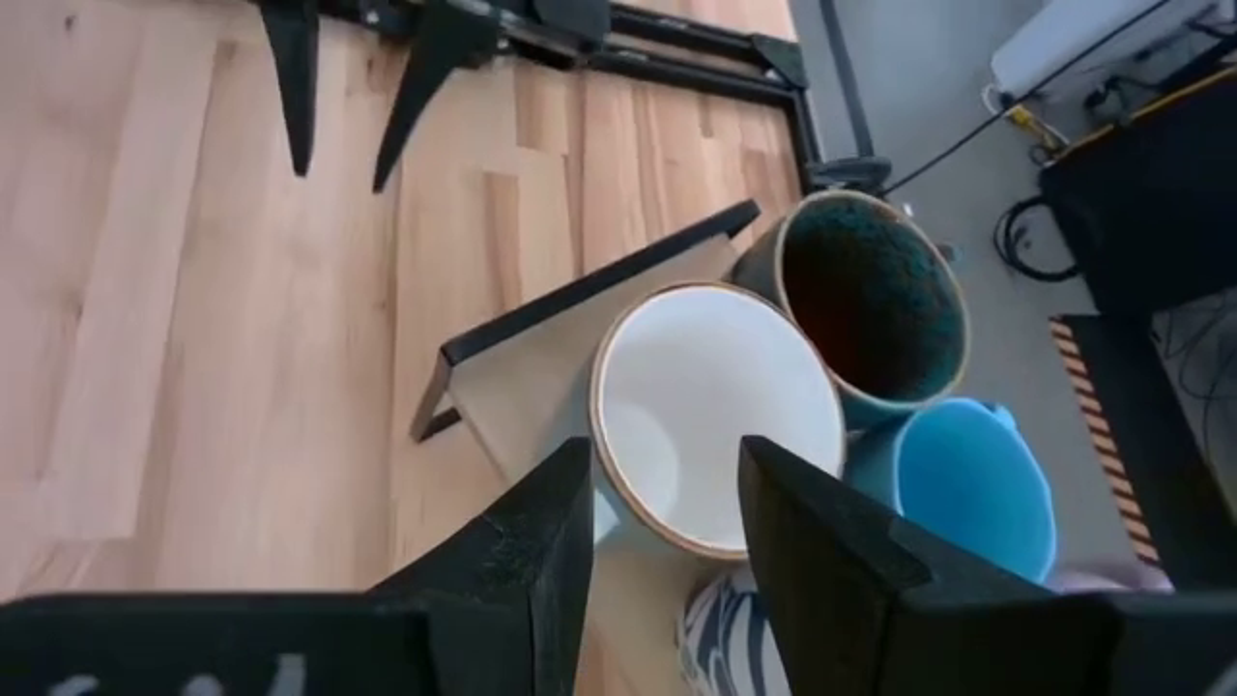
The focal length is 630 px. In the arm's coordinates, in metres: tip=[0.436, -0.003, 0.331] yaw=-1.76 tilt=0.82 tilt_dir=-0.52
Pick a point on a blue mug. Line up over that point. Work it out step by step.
Blue mug: at (967, 486)
Spot straight below the gripper: (459, 576)
Error right in the picture ≈ 0.211 m
Error up in the picture ≈ 0.033 m
Picture right, in the arm's axes = (cos(yaw), sin(yaw)) = (cos(-1.76), sin(-1.76)) = (-0.188, -0.982)
Picture up, in the arm's axes = (-sin(yaw), cos(yaw)) = (0.982, -0.188)
Move = error right · picture right + error up · picture up = 0.211 · (-0.188, -0.982) + 0.033 · (0.982, -0.188) = (-0.007, -0.213) m
Goal = tip + move = (0.436, -0.003) + (-0.007, -0.213) = (0.429, -0.216) m
Length of the move = √((-0.007)² + (-0.213)²) = 0.213 m
Already lined up (within 0.02 m)? 0.213 ≥ 0.02, so no
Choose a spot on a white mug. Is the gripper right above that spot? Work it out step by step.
White mug: at (706, 414)
Spot straight below the gripper: (459, 576)
Error right in the picture ≈ 0.052 m
Error up in the picture ≈ 0.039 m
Picture right, in the arm's axes = (cos(yaw), sin(yaw)) = (cos(-1.76), sin(-1.76)) = (-0.188, -0.982)
Picture up, in the arm's axes = (-sin(yaw), cos(yaw)) = (0.982, -0.188)
Move = error right · picture right + error up · picture up = 0.052 · (-0.188, -0.982) + 0.039 · (0.982, -0.188) = (0.029, -0.058) m
Goal = tip + move = (0.436, -0.003) + (0.029, -0.058) = (0.465, -0.061) m
Length of the move = √(0.029² + (-0.058)²) = 0.065 m
Lined up (within 0.02 m)? 0.065 ≥ 0.02, so no
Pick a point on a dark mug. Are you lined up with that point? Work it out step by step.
Dark mug: at (870, 290)
Spot straight below the gripper: (459, 576)
Error right in the picture ≈ 0.156 m
Error up in the picture ≈ 0.120 m
Picture right, in the arm's axes = (cos(yaw), sin(yaw)) = (cos(-1.76), sin(-1.76)) = (-0.188, -0.982)
Picture up, in the arm's axes = (-sin(yaw), cos(yaw)) = (0.982, -0.188)
Move = error right · picture right + error up · picture up = 0.156 · (-0.188, -0.982) + 0.120 · (0.982, -0.188) = (0.089, -0.176) m
Goal = tip + move = (0.436, -0.003) + (0.089, -0.176) = (0.525, -0.179) m
Length of the move = √(0.089² + (-0.176)²) = 0.197 m
Lined up (within 0.02 m)? 0.197 ≥ 0.02, so no
